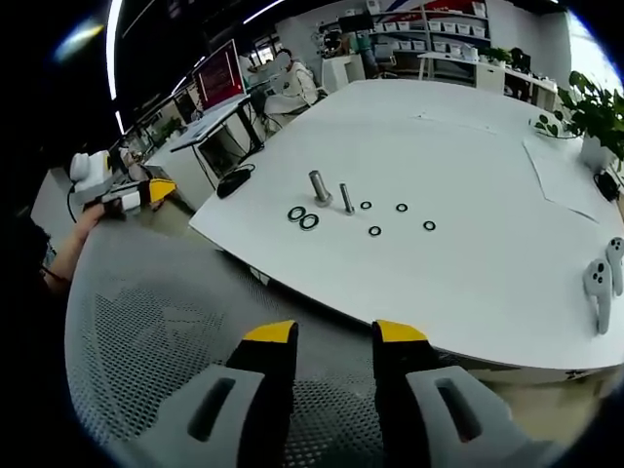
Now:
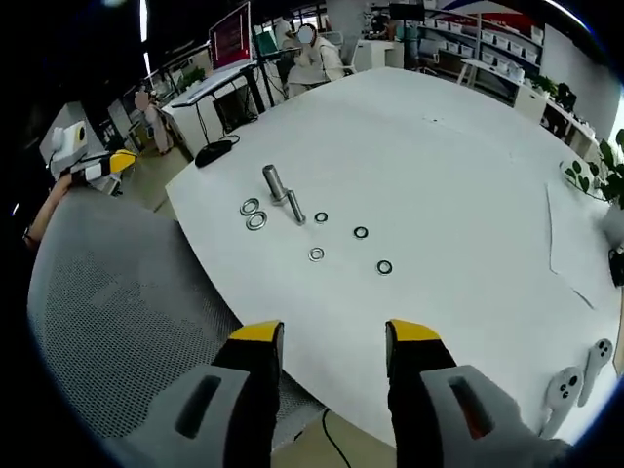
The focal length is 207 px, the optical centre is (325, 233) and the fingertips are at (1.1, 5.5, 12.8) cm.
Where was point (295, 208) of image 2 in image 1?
[347, 200]
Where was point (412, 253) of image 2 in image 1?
[445, 212]
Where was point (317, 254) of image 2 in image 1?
[375, 231]
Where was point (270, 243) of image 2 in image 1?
[329, 235]
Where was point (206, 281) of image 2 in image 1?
[267, 289]
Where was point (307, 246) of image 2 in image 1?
[364, 227]
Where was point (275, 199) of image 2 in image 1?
[320, 201]
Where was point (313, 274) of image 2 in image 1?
[377, 246]
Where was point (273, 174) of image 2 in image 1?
[318, 178]
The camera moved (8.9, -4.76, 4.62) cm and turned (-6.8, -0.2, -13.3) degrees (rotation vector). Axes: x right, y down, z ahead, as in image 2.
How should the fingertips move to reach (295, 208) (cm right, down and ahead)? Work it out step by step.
In image 1: (347, 200)
Lens distortion: small
Corrected for the turn = (347, 200) rotated by (6.8, 0.2, 13.3) degrees = (358, 181)
Disparity in x = 358 - 295 = 63 px
Pixels from centre = 358 - 325 = 33 px
Depth = (focal length * move right - pixels from centre * move ahead) / disparity = (207 * 8.9 - 33 * 4.62) / 63 = (1842.3 - 152.46) / 63 = 1689.84 / 63 = 26.8 cm
Right of the camera ≈ -3.9 cm
Down from the camera ≈ -3.4 cm
From the fingertips = (right, down, depth) - fingertips = (-3.9, -3.4, 26.8) - (1.1, 5.5, 12.8) = (-5.0, -8.9, 14.0) cm
If I closed now, would that point be between the fingertips? no
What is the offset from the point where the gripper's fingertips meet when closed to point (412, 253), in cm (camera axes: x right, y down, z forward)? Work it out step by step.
In image 1: (445, 212)
Lens distortion: too large to triangulate
Depth by eye ≈ 24.0 cm
Right of the camera ≈ 10.8 cm
Down from the camera ≈ 2.4 cm
From the fingertips = (right, down, depth) - fingertips = (10.8, 2.4, 24.0) - (1.1, 5.5, 12.8) = (9.7, -3.1, 11.2) cm
If I closed now, would that point be between the fingertips? no
